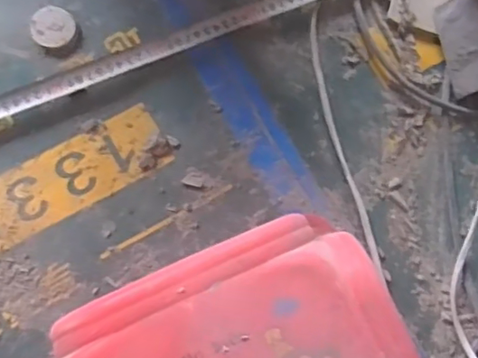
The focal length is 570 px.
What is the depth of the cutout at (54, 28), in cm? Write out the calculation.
Edges: (29, 29), (78, 29)
True span ≈ 4.8 cm
Span in pixels = 78 − 29 = 49 px
Depth = focal length × true span ÷ span in pixels = 570 × 4.8 ÷ 49 = 55.8 cm
